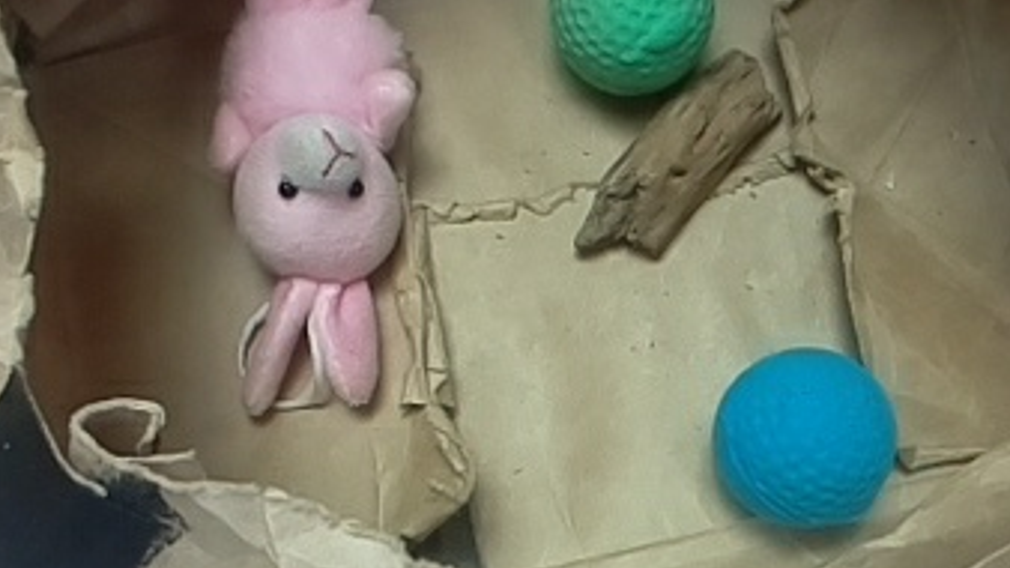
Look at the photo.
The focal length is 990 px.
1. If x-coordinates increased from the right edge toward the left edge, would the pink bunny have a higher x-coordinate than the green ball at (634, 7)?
yes
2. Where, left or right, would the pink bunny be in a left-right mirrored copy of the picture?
right
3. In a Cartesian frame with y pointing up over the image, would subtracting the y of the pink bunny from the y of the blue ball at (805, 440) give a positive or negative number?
negative
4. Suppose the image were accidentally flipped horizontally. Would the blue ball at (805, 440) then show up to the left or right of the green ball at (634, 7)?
left
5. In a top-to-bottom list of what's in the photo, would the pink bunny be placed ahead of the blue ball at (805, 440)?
yes
